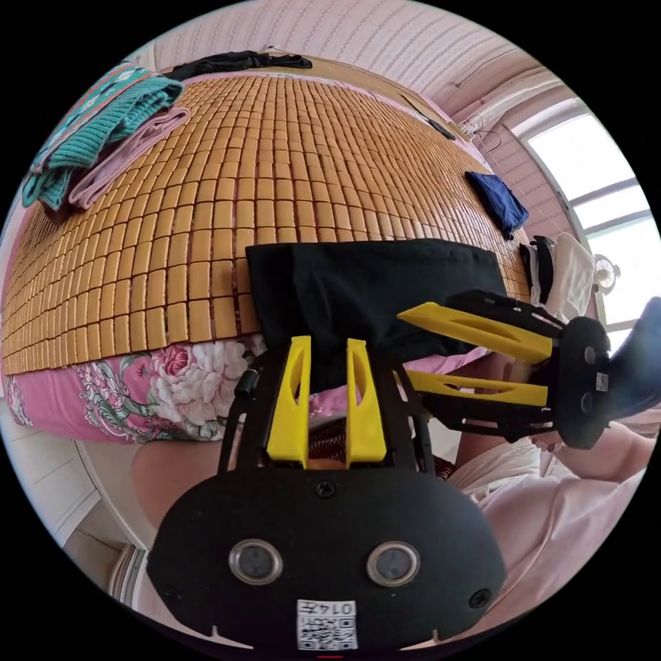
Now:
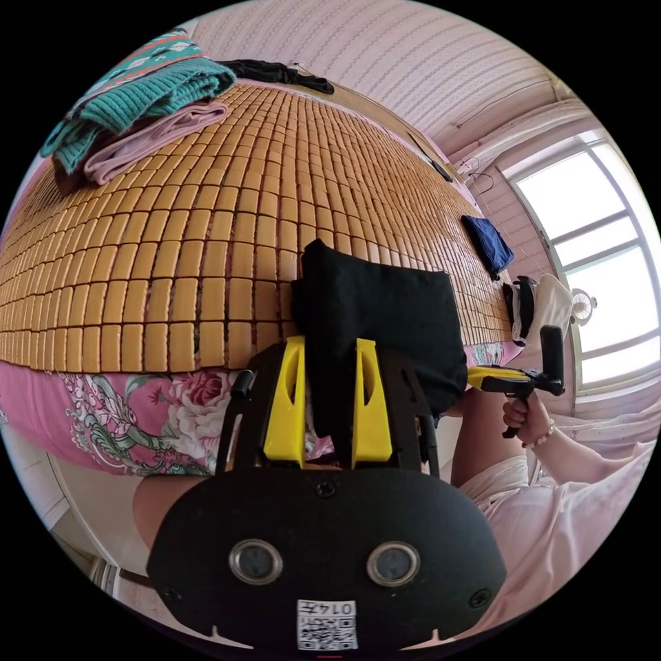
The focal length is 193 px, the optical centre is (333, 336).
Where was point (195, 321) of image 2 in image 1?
[165, 306]
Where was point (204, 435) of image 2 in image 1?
[178, 401]
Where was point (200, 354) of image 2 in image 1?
[170, 332]
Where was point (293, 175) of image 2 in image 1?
[255, 155]
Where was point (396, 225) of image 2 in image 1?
[375, 184]
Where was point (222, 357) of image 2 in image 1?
[186, 332]
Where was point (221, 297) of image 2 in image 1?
[183, 281]
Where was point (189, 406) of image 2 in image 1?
[164, 377]
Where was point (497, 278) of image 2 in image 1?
[510, 237]
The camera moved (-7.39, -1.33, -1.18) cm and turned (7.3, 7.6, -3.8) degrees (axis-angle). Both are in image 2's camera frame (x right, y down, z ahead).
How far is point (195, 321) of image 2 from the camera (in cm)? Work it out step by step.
In image 1: (165, 306)
Lens distortion: too large to triangulate
Depth by eye ≈ 15.2 cm
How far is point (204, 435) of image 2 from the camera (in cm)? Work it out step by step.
In image 1: (178, 401)
Lens distortion: too large to triangulate
Depth by eye ≈ 14.1 cm
